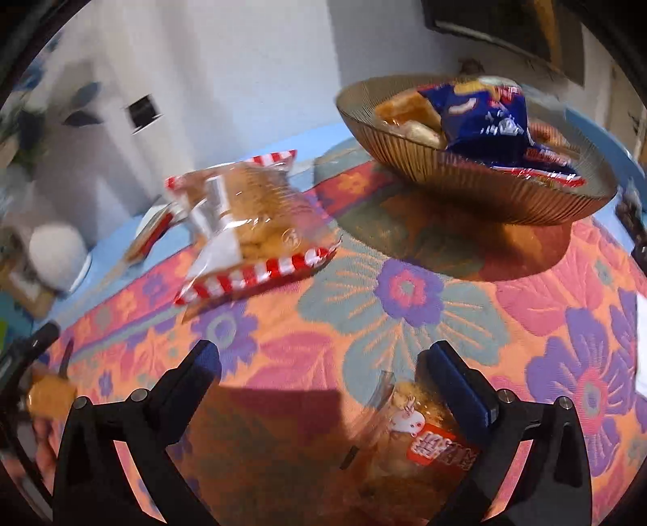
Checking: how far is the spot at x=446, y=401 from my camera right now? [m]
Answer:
~0.081m
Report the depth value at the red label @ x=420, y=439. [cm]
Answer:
~8.4cm
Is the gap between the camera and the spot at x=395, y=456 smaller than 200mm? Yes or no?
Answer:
yes
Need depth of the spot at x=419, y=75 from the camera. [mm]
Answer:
~241mm
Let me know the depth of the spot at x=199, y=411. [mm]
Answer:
~113mm
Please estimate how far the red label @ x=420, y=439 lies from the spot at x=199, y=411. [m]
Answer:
~0.116m
